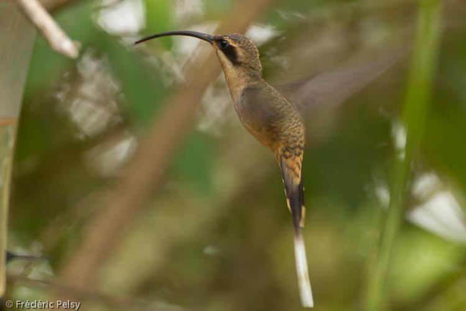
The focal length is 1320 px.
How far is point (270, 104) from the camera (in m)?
0.621
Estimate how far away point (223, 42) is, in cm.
59.9
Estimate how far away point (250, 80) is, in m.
0.617
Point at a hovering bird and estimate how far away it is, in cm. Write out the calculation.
Pixel: (282, 116)
Endpoints: (245, 36), (312, 306)
Size in the image = √((312 - 245)² + (306 - 36)²) = 278 px
Physical size ≈ 13.2 cm
Depth = focal length × physical size / size in the image = 1320 × 13.2 / 278 = 62.7 cm
